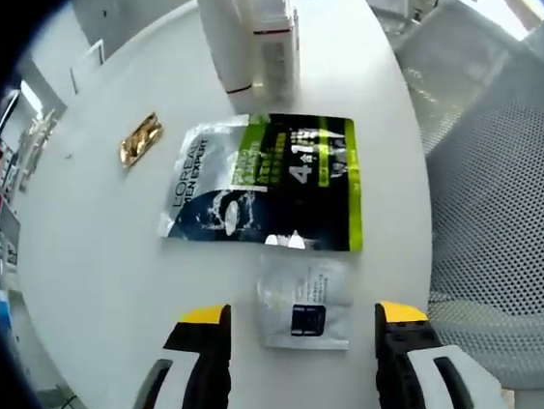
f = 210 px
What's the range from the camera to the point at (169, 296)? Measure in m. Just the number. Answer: 0.134
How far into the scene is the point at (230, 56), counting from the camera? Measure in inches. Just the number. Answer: 4.7
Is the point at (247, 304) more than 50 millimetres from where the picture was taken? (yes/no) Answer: yes
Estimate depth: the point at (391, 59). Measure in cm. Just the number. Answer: 20.2
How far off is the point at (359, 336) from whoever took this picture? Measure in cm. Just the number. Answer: 10.6
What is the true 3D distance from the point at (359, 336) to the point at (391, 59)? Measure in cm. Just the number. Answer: 33.5
